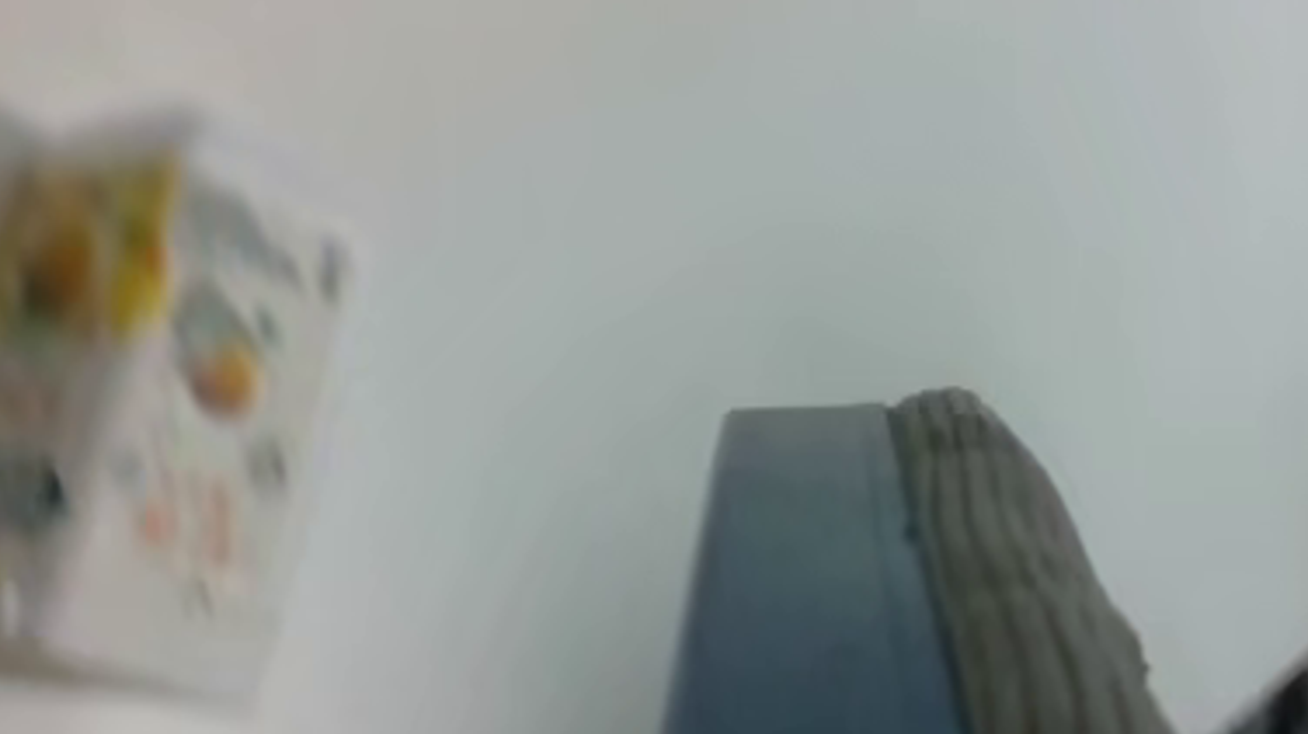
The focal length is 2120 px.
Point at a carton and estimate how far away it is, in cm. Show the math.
Position in the image: (113, 433)
Opposite edges: (70, 675), (183, 109)
Size in pixels = √((183 − 70)² + (675 − 109)²) = 577 px
Actual size ≈ 8.2 cm
Depth = focal length × actual size ÷ size in pixels = 2120 × 8.2 ÷ 577 = 30.1 cm
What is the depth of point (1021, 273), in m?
0.554
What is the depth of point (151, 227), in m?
0.302
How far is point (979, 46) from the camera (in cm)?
53.9
